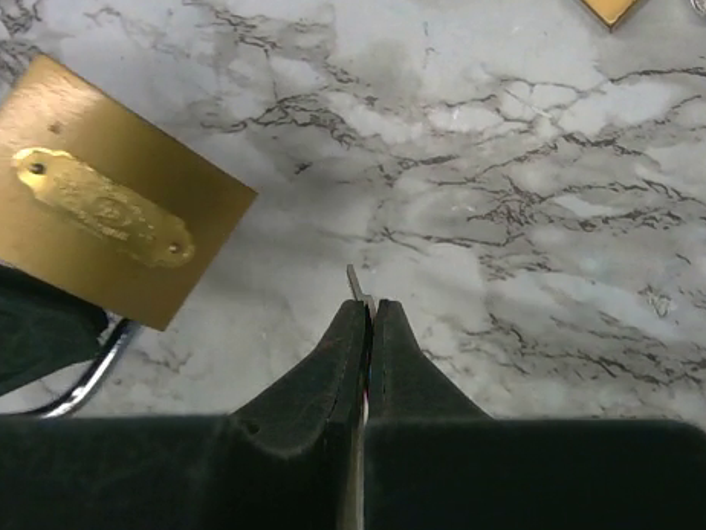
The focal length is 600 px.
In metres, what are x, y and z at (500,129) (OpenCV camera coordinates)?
(0.049, -0.045, 0.194)

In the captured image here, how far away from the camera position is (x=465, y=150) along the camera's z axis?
0.199 meters

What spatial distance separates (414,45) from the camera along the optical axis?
0.202m

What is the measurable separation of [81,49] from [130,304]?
0.485 feet

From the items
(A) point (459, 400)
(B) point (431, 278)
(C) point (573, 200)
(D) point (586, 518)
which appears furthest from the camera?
(B) point (431, 278)

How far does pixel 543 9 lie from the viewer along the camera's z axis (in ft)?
0.603

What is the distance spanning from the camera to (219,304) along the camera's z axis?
9.73 inches

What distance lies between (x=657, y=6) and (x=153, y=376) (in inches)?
9.30

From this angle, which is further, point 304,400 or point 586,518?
point 304,400

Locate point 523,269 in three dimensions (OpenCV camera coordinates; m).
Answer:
(0.057, 0.001, 0.196)

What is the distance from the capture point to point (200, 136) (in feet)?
0.792

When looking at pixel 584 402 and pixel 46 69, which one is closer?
pixel 46 69

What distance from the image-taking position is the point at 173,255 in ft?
0.566

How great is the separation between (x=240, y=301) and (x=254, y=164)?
5.4 cm

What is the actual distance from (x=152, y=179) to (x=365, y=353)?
0.085 m

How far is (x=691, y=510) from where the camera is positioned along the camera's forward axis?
3.0cm

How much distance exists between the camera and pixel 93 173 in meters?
0.158

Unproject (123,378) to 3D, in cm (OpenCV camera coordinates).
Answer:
(-10.0, 4.9, 27.2)

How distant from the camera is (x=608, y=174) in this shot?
18.2cm

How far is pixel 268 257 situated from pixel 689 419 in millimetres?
156

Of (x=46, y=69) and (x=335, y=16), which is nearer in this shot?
(x=46, y=69)

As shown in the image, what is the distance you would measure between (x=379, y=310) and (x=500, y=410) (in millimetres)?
90

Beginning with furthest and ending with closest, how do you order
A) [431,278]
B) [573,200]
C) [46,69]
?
[431,278], [573,200], [46,69]
